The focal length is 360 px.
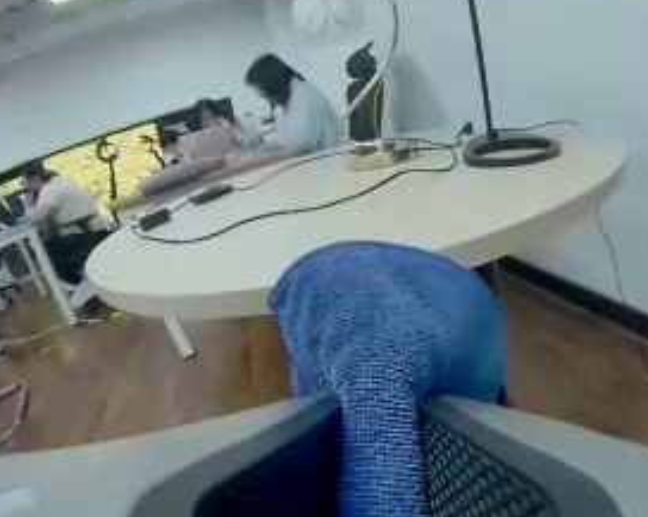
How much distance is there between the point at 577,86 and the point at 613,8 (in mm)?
231

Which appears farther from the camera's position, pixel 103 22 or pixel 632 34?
pixel 103 22

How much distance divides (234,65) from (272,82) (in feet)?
7.09

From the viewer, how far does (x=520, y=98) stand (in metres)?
0.95

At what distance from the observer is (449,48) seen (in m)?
1.15

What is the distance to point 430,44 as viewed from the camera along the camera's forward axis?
49.01 inches

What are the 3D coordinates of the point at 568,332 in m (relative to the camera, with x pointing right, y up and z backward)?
(0.732, -0.242, -0.933)

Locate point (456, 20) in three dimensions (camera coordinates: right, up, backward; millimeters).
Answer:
(443, 847, -1054)

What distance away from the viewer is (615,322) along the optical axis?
863 millimetres

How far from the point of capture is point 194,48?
10.117 feet

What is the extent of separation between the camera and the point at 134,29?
2.88 metres

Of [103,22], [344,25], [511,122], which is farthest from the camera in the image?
[103,22]

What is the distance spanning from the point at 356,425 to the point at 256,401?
3.970 ft

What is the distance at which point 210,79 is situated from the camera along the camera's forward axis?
3.22 metres

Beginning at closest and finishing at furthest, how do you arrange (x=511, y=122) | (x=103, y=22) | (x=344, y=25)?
(x=344, y=25) → (x=511, y=122) → (x=103, y=22)

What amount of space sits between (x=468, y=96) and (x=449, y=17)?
0.998 ft

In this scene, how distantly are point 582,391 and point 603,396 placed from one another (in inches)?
2.22

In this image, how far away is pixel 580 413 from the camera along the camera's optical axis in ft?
2.33

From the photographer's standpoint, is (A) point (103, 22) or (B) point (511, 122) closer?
(B) point (511, 122)

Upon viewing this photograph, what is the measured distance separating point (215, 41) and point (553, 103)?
3273 millimetres

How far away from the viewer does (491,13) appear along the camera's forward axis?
0.90 metres

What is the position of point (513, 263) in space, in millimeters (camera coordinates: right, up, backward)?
(708, -27, -1233)
